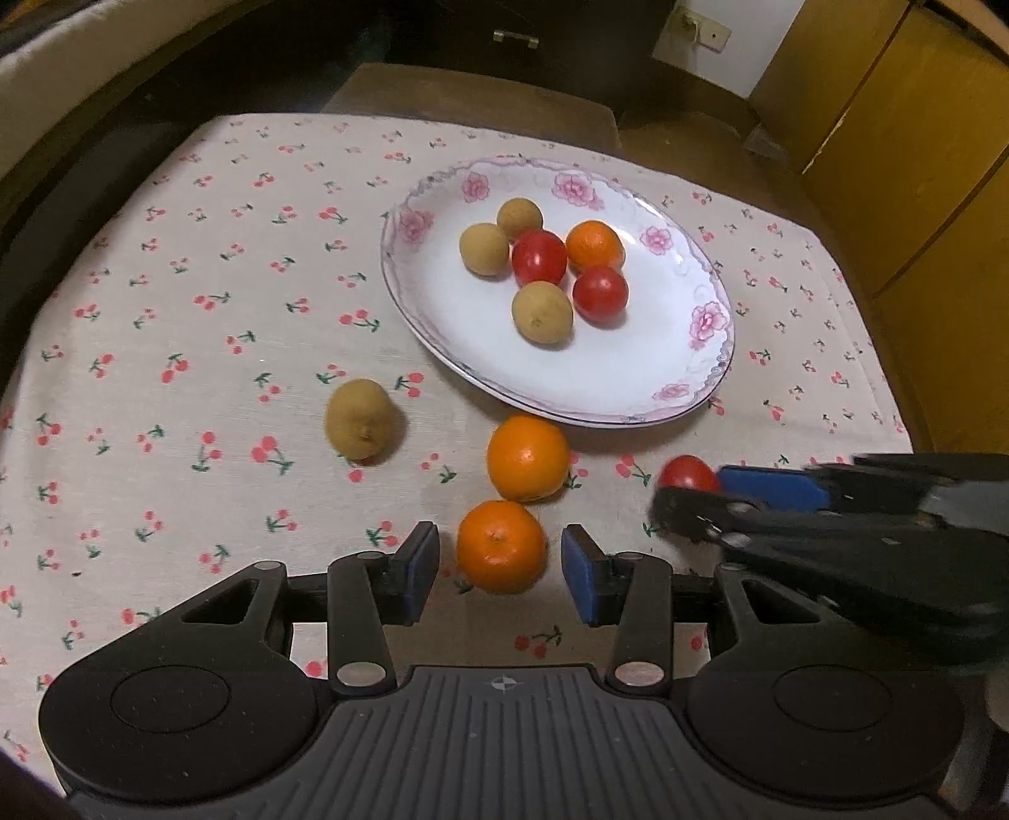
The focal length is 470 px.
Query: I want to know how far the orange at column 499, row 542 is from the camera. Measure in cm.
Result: Looks like 16.7 cm.
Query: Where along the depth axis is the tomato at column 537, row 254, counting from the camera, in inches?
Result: 9.0 in or so.
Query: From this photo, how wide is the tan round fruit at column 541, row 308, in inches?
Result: Around 1.1 in, I'd say.
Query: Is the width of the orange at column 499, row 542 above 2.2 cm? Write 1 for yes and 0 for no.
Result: 1
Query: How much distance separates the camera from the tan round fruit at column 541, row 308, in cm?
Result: Around 21.2 cm.
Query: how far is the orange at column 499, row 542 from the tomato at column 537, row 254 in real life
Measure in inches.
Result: About 5.7 in.
